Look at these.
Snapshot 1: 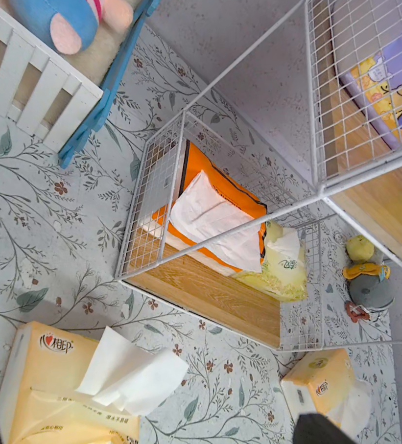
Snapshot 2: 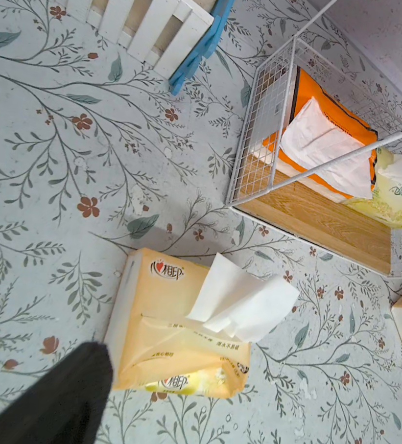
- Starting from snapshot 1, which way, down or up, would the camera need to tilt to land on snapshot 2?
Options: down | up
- down
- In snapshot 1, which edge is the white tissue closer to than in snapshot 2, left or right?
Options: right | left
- left
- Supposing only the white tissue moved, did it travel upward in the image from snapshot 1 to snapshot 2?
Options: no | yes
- yes
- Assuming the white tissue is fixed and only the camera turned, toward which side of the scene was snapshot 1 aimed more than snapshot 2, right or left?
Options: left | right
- right
